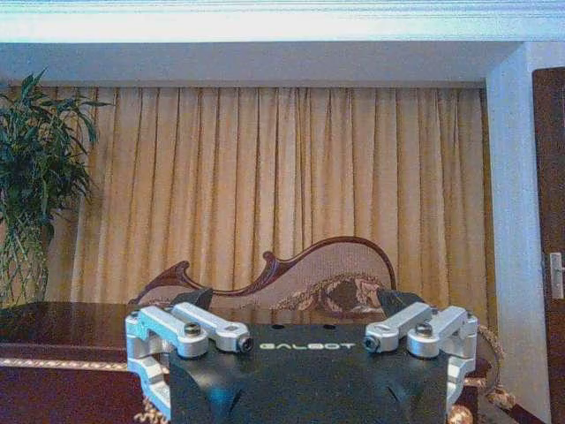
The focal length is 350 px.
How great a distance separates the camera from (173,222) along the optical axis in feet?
9.44

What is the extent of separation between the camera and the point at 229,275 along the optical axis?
2782 mm

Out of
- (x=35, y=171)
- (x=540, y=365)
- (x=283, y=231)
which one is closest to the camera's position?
(x=540, y=365)

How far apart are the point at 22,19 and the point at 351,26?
2.10 meters

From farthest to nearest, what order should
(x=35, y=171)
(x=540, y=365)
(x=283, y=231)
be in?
(x=283, y=231), (x=35, y=171), (x=540, y=365)

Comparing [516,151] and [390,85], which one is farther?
[390,85]

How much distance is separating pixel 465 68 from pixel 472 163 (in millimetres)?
783

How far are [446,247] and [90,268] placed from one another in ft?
9.47

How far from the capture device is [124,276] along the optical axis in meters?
2.84

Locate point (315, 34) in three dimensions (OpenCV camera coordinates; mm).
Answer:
(224, -1107, 2107)

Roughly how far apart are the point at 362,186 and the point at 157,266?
5.892 feet

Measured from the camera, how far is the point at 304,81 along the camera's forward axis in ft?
9.12

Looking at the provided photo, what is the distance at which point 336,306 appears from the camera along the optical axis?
190.7 cm

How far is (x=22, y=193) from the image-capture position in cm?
209.6

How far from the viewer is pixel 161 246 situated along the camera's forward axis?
2828mm

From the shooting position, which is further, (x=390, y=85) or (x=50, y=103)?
(x=390, y=85)

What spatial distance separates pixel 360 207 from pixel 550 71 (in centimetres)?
144.7

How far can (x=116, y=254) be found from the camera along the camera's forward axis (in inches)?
112.00

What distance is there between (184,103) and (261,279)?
169.3 cm

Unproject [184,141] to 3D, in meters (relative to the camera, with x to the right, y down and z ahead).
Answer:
(-0.804, -0.616, 2.921)

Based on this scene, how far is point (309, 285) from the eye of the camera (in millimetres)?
2002

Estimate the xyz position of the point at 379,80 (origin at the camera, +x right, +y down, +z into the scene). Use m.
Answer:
(0.790, -1.057, 2.719)
